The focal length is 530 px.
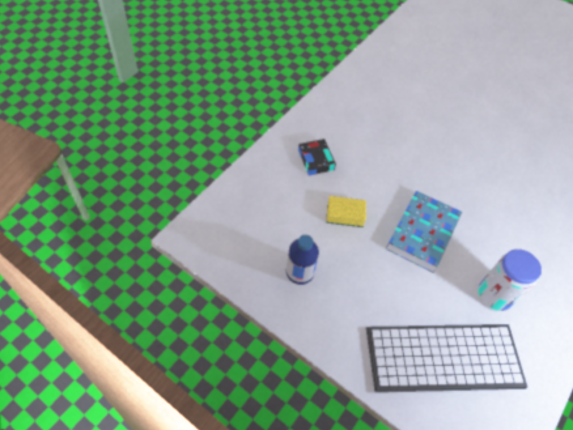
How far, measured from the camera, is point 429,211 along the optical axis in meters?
1.259

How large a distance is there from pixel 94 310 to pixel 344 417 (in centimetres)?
101.7

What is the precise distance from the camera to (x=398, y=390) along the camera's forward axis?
1.046m

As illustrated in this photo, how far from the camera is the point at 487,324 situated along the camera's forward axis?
1.131 meters

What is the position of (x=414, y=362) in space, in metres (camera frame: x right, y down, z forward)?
(0.253, 0.293, 1.076)

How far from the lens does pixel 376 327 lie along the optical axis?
111.1 cm

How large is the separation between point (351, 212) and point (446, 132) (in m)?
0.408

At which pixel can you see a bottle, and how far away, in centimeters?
[302, 260], 108.3 centimeters

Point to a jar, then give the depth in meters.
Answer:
(509, 280), 1.063 meters

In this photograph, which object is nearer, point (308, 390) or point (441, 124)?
point (441, 124)

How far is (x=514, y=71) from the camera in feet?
5.211

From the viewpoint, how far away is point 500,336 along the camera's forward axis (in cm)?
111.8

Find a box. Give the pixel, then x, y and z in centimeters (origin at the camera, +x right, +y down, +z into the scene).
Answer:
[317, 157], at (7.6, -14.4, 132.8)

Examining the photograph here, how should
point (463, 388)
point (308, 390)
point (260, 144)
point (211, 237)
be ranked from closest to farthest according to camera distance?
point (463, 388) → point (211, 237) → point (260, 144) → point (308, 390)

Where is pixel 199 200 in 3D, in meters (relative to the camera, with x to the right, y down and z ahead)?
(-0.209, -0.035, 1.269)

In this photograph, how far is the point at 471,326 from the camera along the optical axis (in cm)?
112.6

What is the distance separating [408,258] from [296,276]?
0.268 meters

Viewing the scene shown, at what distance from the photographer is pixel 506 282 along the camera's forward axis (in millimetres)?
1070

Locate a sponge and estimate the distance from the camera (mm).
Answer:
(346, 212), 1234 mm

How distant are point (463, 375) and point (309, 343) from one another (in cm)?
30.7

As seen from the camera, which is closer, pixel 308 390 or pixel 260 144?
pixel 260 144
